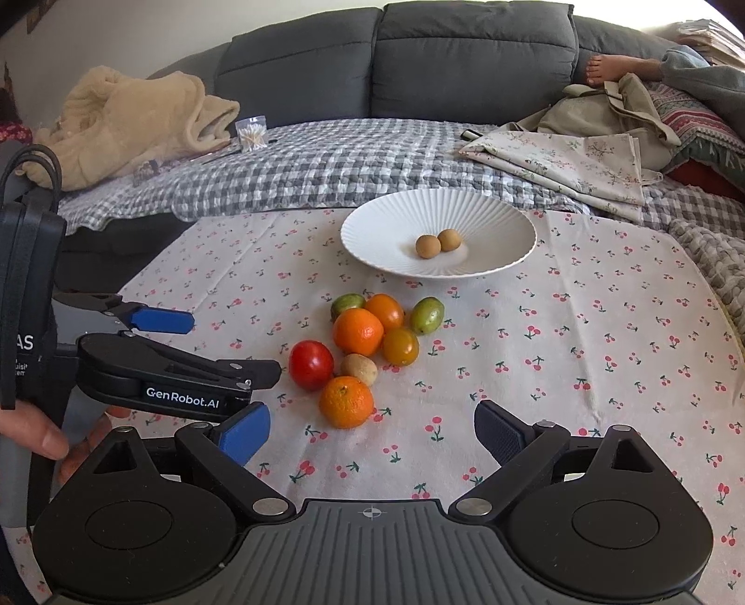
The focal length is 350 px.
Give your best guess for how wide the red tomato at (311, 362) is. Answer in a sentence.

A gripper closing on the red tomato at (311, 362) needs an opening of about 3.4 centimeters.

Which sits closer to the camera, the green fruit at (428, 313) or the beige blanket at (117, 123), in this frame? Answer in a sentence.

Between the green fruit at (428, 313) and the beige blanket at (117, 123), the one closer to the camera is the green fruit.

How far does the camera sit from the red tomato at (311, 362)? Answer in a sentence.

From the lens, the red tomato at (311, 362) is about 25.2 centimeters away.

